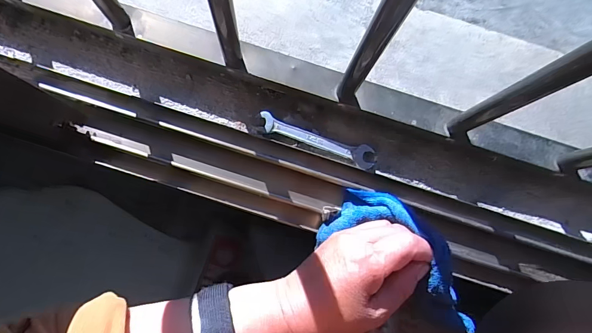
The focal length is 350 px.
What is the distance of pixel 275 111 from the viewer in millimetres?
375

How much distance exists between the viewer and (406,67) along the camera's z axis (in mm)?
1570

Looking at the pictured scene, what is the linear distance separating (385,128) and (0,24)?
0.43 metres

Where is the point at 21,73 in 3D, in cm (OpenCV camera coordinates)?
(-27.5, -9.3, 34.8)

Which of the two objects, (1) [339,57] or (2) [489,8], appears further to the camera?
(2) [489,8]

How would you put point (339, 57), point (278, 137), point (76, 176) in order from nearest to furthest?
point (278, 137) → point (76, 176) → point (339, 57)

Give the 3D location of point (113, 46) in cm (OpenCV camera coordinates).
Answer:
(-19.9, -13.1, 37.8)

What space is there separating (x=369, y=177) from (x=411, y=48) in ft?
4.64

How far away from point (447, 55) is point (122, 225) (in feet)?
5.01

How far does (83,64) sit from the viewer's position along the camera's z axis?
0.37 metres

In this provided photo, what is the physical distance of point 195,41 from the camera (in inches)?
14.04

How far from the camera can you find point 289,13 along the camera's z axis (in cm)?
154.9

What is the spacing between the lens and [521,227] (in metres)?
0.38

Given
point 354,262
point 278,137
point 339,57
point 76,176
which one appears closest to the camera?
point 354,262

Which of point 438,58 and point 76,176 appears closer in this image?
point 76,176

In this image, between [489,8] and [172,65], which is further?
[489,8]

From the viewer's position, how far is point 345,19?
1.55 meters

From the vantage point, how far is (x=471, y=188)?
1.254ft

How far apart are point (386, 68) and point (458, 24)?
1.319 ft

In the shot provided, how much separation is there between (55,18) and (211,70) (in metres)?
0.18

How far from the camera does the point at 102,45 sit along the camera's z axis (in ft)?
1.24

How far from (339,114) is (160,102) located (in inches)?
7.62

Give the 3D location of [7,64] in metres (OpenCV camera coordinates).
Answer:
(-0.286, -0.101, 0.344)
